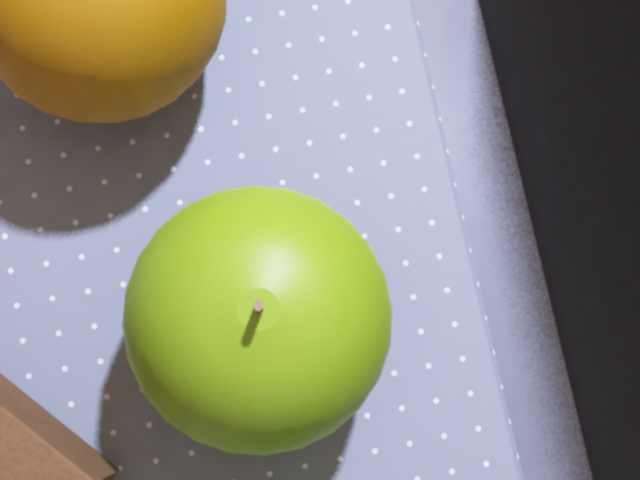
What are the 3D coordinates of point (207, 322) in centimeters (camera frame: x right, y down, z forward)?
(-2.7, 2.0, 25.9)

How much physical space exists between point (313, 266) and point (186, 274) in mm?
31

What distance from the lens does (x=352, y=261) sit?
0.27 m

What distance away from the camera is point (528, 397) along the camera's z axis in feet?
3.82

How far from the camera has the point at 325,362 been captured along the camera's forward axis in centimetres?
26.2

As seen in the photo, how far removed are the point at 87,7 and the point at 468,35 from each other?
0.99m

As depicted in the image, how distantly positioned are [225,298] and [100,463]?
0.07m

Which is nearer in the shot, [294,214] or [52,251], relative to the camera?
[294,214]

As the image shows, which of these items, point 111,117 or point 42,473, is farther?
point 111,117

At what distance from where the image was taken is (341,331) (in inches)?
10.38

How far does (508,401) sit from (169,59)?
3.080ft

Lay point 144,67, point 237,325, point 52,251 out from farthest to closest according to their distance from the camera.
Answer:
point 52,251, point 144,67, point 237,325

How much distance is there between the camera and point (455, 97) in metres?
1.21

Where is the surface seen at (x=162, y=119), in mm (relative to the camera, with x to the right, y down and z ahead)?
(-49, -38, 332)

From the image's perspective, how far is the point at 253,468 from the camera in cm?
31.8

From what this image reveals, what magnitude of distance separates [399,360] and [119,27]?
0.426ft

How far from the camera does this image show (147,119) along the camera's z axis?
1.090 ft

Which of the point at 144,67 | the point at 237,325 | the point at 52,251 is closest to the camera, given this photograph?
the point at 237,325

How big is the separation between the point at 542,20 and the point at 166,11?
0.80 m

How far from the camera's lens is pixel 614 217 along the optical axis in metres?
0.94

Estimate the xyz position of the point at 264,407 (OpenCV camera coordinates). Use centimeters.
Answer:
(-1.4, 4.1, 26.1)

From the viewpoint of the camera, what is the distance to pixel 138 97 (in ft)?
0.95
